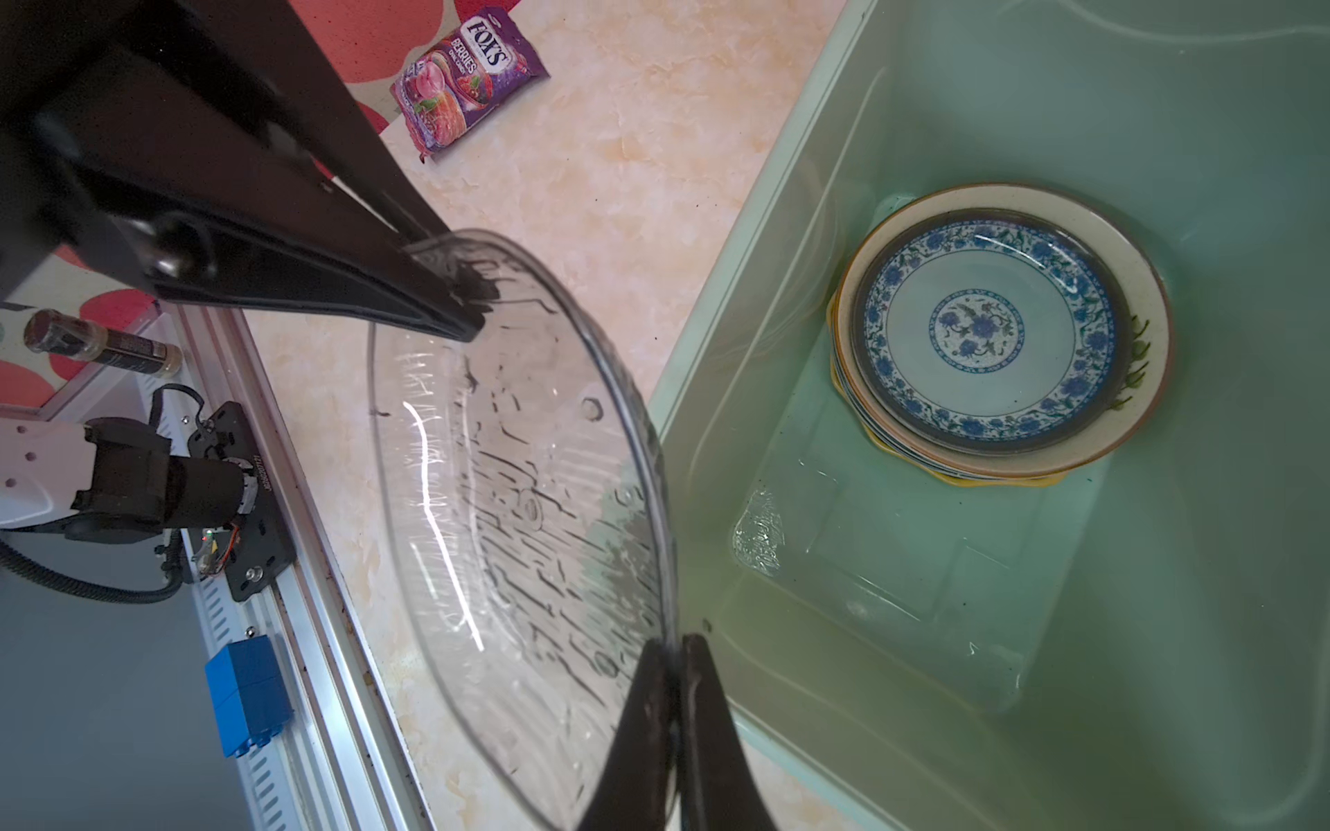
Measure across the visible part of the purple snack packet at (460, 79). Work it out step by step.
Real size ≈ 15.6 cm
Opposite edges: (406, 119), (521, 36)
Size in pixels = √((521 - 406)² + (119 - 36)²) = 142 px
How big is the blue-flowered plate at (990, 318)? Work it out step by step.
Real size ≈ 15.0 cm
Opposite edges: (986, 454), (995, 208)
Size in pixels = √((995 - 986)² + (454 - 208)²) = 246 px
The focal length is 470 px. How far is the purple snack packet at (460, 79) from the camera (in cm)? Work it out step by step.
Distance from the camera = focal length × real size / size in pixels = 470 × 15.6 / 142 = 51.6 cm
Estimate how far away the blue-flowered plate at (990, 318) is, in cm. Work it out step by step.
Distance from the camera = focal length × real size / size in pixels = 470 × 15.0 / 246 = 28.7 cm
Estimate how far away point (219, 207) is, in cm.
8.7
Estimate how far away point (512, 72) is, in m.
0.496
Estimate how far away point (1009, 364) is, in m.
0.289
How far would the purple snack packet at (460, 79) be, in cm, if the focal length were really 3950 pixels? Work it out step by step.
Distance from the camera = focal length × real size / size in pixels = 3950 × 15.6 / 142 = 433.9 cm
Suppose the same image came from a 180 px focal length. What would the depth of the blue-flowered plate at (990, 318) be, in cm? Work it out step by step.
Distance from the camera = focal length × real size / size in pixels = 180 × 15.0 / 246 = 11.0 cm
